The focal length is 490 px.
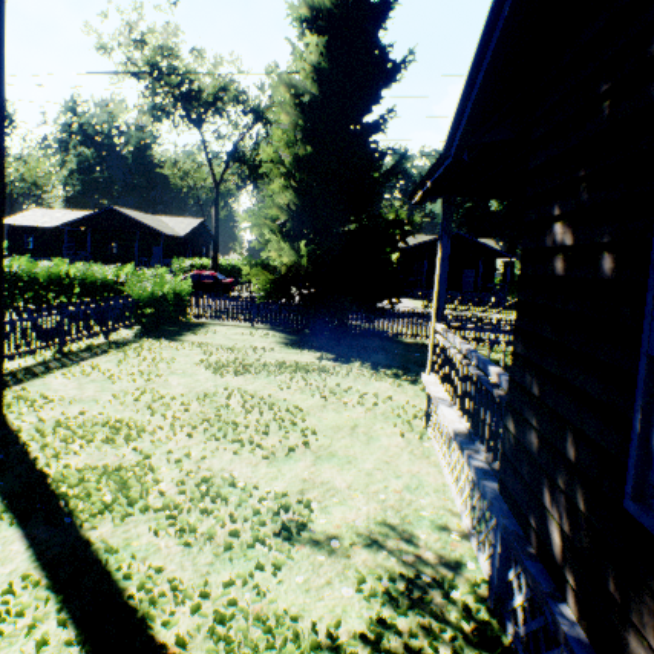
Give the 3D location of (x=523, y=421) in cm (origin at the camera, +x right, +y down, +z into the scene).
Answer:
(161, 77, 433)

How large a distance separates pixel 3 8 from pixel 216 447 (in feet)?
26.6

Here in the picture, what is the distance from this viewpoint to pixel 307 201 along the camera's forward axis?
17.5 meters

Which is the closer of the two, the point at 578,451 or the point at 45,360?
the point at 578,451

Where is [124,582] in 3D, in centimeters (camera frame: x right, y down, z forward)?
(-189, 235, 462)

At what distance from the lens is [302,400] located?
10.9m

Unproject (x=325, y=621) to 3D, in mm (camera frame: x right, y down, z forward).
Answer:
(-41, 2513, 4503)

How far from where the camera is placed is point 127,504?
5.89 m

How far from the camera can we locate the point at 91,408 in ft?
29.7

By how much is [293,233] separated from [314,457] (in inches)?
509

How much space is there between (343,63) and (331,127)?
2528mm

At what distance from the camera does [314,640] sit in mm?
4167

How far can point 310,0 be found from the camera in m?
17.2

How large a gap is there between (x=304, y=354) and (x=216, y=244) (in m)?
25.4

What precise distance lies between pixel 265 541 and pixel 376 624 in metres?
1.44

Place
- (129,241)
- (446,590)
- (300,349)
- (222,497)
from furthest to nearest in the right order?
(129,241) → (300,349) → (222,497) → (446,590)

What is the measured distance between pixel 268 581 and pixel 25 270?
20.2 meters

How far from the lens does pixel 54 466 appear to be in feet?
21.8

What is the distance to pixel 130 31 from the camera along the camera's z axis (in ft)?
106

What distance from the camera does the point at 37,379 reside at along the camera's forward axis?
1044 centimetres

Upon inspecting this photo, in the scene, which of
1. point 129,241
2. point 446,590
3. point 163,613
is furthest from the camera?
point 129,241

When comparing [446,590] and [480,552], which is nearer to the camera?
[446,590]

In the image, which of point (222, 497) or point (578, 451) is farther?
point (222, 497)
